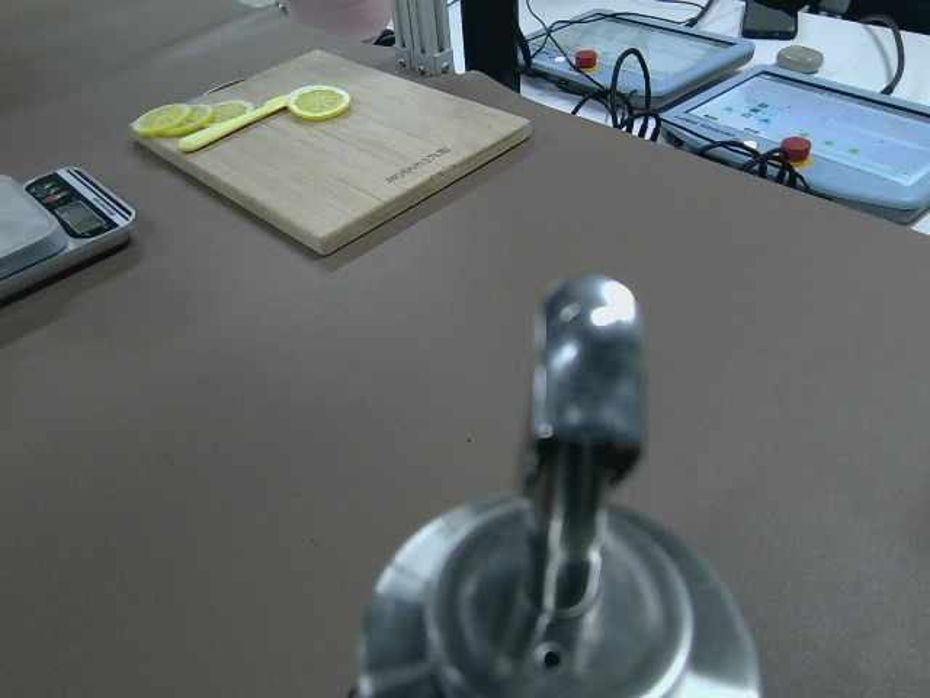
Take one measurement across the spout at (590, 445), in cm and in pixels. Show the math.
Real size: about 1.9 cm
Endpoints: (533, 441), (640, 449)
Size in pixels = sqrt((640 - 533)^2 + (449 - 441)^2) = 107 px
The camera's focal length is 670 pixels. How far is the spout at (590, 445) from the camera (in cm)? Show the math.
Depth = focal length * real size / size in pixels = 670 * 1.9 / 107 = 11.9 cm
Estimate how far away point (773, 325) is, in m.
0.411
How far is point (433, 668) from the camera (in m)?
0.149
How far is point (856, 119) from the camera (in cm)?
73.7
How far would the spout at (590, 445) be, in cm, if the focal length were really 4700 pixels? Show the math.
Depth = focal length * real size / size in pixels = 4700 * 1.9 / 107 = 83.5 cm
